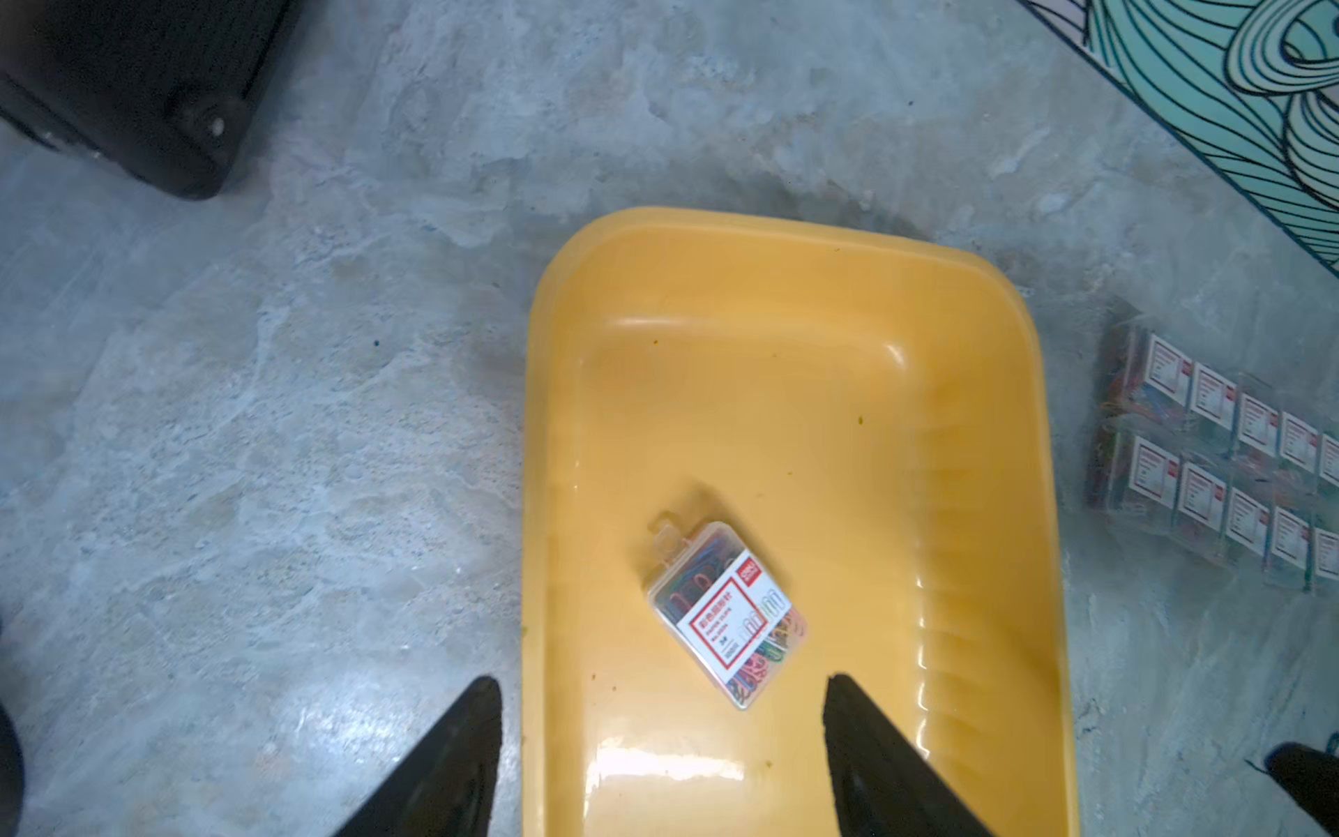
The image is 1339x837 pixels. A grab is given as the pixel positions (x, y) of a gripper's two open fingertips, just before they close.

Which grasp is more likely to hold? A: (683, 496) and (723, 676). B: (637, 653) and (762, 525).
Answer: B

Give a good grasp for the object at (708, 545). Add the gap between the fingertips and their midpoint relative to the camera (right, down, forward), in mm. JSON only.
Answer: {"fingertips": [[668, 667], [768, 554]], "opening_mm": 74, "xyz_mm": [30, 87, 241]}

